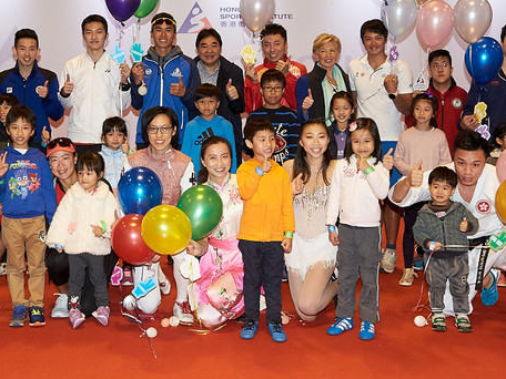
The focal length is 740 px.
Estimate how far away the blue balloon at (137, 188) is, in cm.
404.3
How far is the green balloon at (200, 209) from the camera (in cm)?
388.5
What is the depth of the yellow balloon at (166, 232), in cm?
373.4
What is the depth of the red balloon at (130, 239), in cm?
389.3
